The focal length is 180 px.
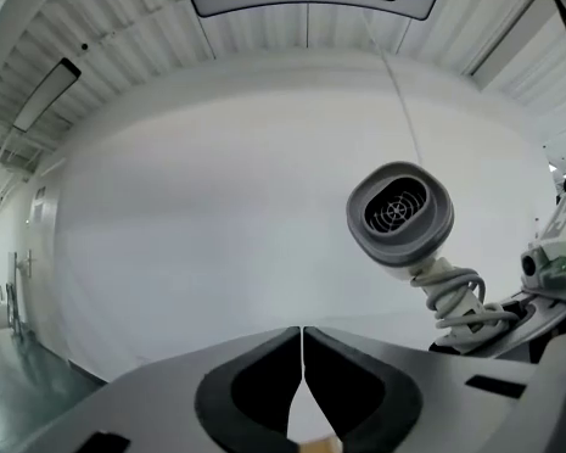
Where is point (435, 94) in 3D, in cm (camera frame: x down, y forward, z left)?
(-98.6, 90.7, -106.0)

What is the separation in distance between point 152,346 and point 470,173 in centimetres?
224.6

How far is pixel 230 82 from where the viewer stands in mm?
1093

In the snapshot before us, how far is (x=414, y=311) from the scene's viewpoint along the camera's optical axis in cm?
72.9

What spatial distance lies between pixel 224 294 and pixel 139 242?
0.643 meters

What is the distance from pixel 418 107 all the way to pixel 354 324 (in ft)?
4.525

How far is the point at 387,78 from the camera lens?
3.161ft

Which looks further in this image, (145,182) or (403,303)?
(145,182)

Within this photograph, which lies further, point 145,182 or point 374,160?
point 145,182

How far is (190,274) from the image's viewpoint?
912 millimetres

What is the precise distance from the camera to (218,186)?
964 millimetres

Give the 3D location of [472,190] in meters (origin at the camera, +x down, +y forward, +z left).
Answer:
(-0.242, 0.775, -1.143)

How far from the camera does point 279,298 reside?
0.833 metres

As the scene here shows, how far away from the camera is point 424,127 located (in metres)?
0.876

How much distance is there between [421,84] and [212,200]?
1.629 m

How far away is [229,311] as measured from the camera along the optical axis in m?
0.856

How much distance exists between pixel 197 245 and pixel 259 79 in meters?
1.122

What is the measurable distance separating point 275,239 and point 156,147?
1.027 meters

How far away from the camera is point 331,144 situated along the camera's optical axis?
0.921 metres

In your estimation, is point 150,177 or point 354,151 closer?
point 354,151

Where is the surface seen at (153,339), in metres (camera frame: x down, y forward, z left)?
(0.660, 0.890, 0.796)
